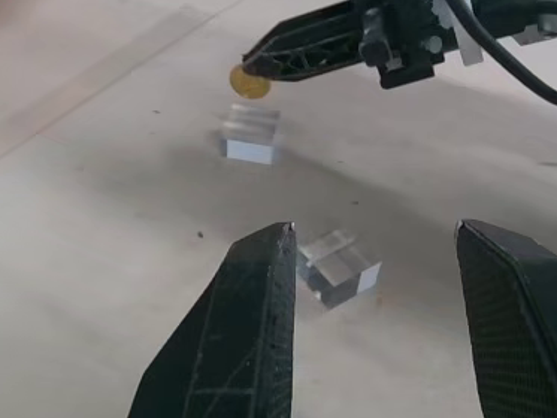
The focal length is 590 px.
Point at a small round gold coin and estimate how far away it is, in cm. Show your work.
Pixel: (248, 81)
Edge pixels: (230, 74), (266, 95)
Span in the image = √((266 − 230)² + (95 − 74)²) = 42 px
Actual span ≈ 2.3 cm
Distance from the camera = focal length × actual span ÷ span in the image = 590 × 2.3 ÷ 42 = 32.3 cm
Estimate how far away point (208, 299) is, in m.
0.075
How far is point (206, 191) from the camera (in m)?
0.309
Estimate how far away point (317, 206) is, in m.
0.312
